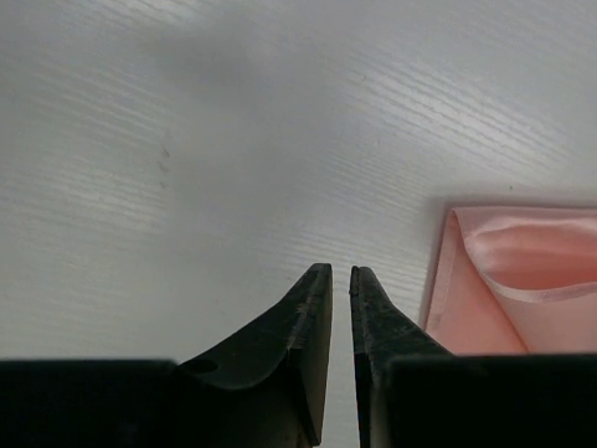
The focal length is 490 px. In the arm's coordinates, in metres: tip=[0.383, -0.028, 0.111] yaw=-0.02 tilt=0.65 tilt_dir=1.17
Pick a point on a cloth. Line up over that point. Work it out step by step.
Cloth: pixel (534, 281)
Going straight down, the gripper lands at: (293, 197)
Offset right in the image: about 0.144 m
Offset up in the image: about -0.063 m
Image right, in the arm's axes = (cos(yaw), sin(yaw)) = (cos(-0.02), sin(-0.02)) = (1.000, -0.020)
Image up, in the arm's axes = (-sin(yaw), cos(yaw)) = (0.020, 1.000)
Move = offset right * image right + offset up * image up = 0.144 * (1.000, -0.020) + (-0.063) * (0.020, 1.000) = (0.143, -0.066) m
Goal = tip + move = (0.383, -0.028) + (0.143, -0.066) = (0.526, -0.094) m
Length of the move = sqrt(0.143^2 + (-0.066)^2) = 0.157 m
Lined up before the move (within 0.02 m)? 0.157 >= 0.02, so no
